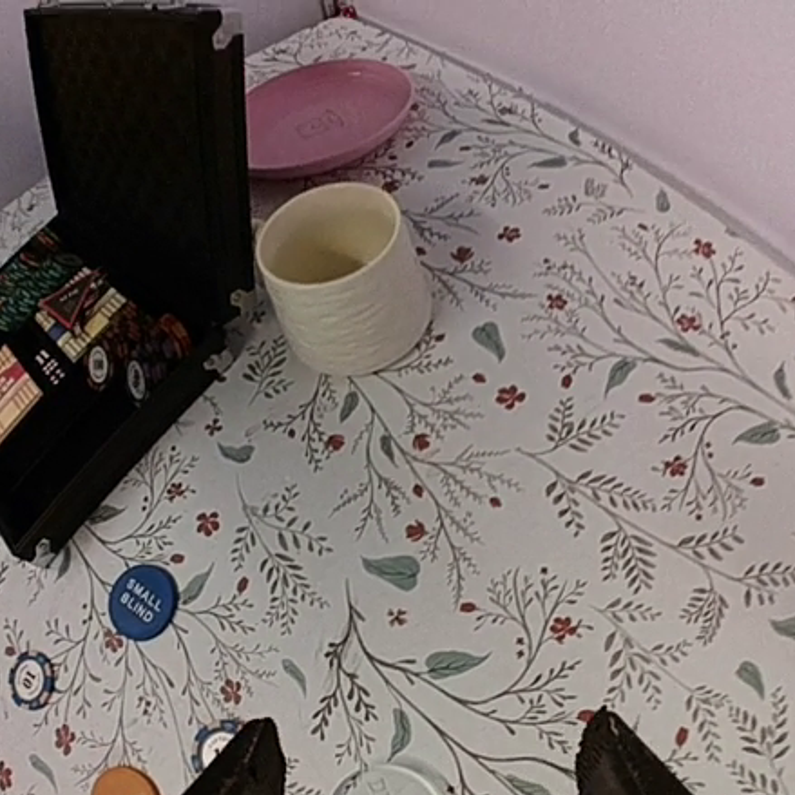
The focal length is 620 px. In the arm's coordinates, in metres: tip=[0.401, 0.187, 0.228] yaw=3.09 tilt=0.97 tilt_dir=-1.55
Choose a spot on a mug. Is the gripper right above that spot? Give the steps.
Mug: at (344, 281)
Spot straight below the gripper: (478, 752)
Gap right in the picture ≈ -0.056 m
Gap up in the picture ≈ 0.232 m
Picture right, in the arm's axes = (cos(yaw), sin(yaw)) = (cos(3.09), sin(3.09)) = (-0.999, 0.052)
Picture up, in the arm's axes = (-sin(yaw), cos(yaw)) = (-0.052, -0.999)
Move = gap right × picture right + gap up × picture up = -0.056 × (-0.999, 0.052) + 0.232 × (-0.052, -0.999) = (0.044, -0.235) m
New position = tip + move = (0.401, 0.187) + (0.044, -0.235) = (0.445, -0.048) m
Distance to move = √(0.044² + (-0.235)²) = 0.239 m
Lined up (within 0.02 m)? 0.239 ≥ 0.02, so no
